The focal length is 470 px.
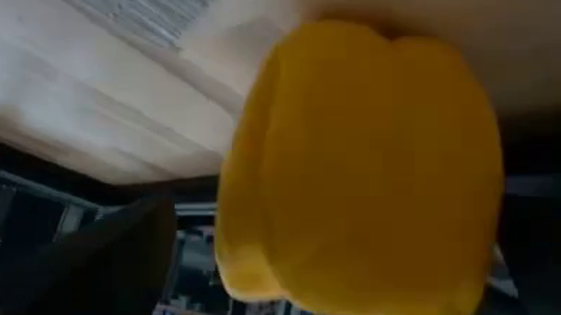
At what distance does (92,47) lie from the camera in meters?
0.18

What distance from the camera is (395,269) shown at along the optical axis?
0.10 meters

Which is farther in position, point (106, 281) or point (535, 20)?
point (535, 20)

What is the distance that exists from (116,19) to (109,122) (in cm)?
10.8

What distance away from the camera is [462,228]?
102mm

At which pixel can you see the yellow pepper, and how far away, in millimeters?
(358, 178), 103 millimeters

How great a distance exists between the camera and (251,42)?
0.15 metres

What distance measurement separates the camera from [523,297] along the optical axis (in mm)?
96

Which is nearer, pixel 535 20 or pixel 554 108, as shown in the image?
pixel 535 20

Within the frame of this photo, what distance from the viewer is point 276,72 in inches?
4.59

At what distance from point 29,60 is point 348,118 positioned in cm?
16.1

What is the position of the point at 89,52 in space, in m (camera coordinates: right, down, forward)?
(-0.075, -0.042, 0.184)

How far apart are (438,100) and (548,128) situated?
7.6cm

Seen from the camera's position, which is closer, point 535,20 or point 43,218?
point 535,20

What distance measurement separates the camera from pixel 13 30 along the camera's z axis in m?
0.18

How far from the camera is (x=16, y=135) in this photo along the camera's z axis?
31.9 cm

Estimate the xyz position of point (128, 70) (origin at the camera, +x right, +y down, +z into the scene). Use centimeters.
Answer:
(-6.2, -3.6, 19.1)
